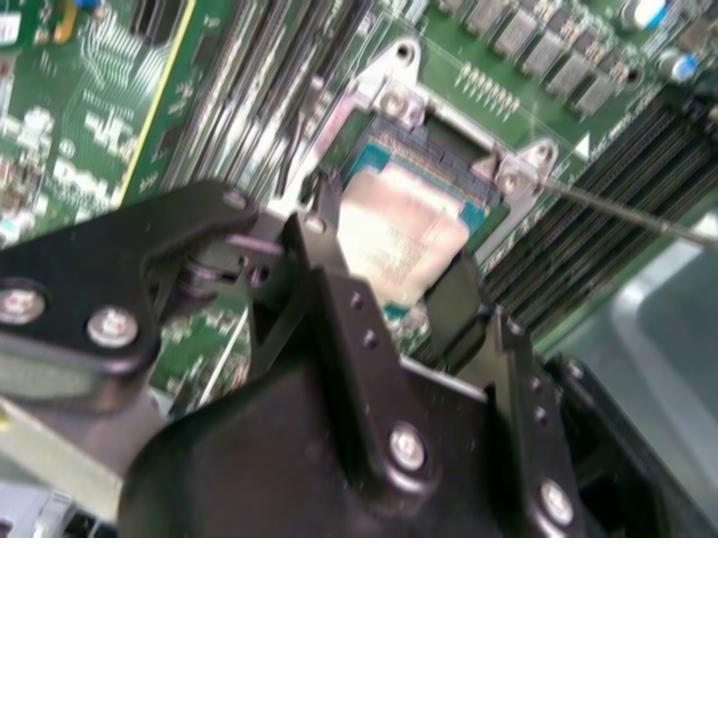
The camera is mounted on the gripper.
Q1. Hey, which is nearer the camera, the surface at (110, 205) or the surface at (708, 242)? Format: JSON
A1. {"result": "surface at (708, 242)"}

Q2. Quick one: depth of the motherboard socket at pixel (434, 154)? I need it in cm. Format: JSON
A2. {"result_cm": 14.7}

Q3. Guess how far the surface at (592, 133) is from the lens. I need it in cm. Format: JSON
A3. {"result_cm": 14.4}

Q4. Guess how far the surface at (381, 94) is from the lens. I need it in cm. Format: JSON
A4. {"result_cm": 13.5}

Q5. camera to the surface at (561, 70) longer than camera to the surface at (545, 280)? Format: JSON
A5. {"result": false}

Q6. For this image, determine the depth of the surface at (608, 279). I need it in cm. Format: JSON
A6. {"result_cm": 17.1}

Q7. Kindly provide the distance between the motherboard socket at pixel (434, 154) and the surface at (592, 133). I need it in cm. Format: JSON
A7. {"result_cm": 5.2}

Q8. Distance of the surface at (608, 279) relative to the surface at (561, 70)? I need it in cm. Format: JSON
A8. {"result_cm": 8.5}

